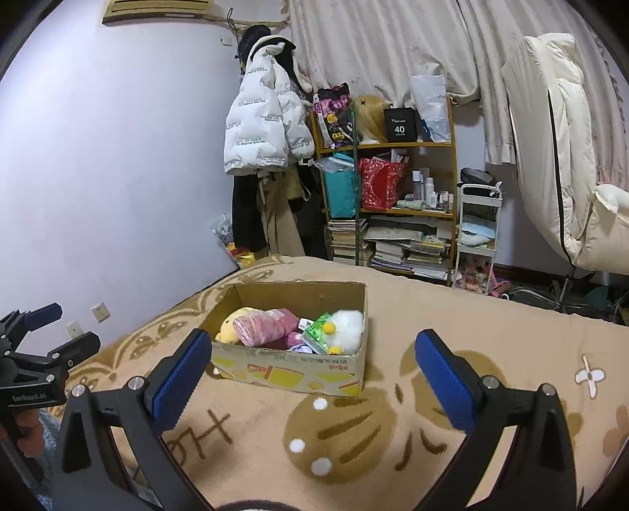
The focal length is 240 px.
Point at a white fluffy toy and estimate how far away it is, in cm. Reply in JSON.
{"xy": [344, 329], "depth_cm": 28.1}
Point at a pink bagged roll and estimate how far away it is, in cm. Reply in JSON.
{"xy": [258, 327], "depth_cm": 31.2}
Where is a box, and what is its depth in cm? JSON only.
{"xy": [398, 119], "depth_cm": 90.5}
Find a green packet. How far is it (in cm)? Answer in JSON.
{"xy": [313, 337], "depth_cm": 31.8}
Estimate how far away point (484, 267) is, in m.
1.05
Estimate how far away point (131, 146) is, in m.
0.89
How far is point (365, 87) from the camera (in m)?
1.04
